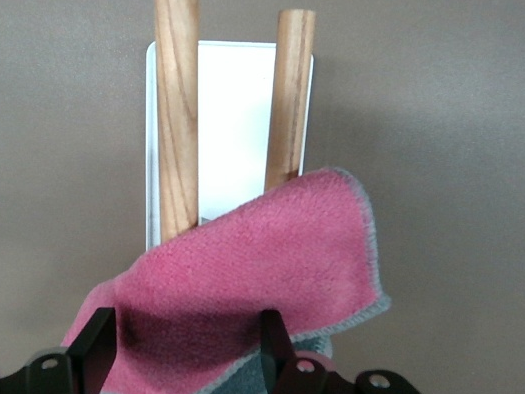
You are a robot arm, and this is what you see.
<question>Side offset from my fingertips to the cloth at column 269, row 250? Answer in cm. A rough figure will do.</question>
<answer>3cm to the right</answer>
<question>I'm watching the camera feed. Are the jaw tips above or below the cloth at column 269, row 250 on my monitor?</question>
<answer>below</answer>
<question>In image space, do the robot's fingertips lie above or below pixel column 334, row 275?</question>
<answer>below</answer>
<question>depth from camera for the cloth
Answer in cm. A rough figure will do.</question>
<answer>15cm</answer>
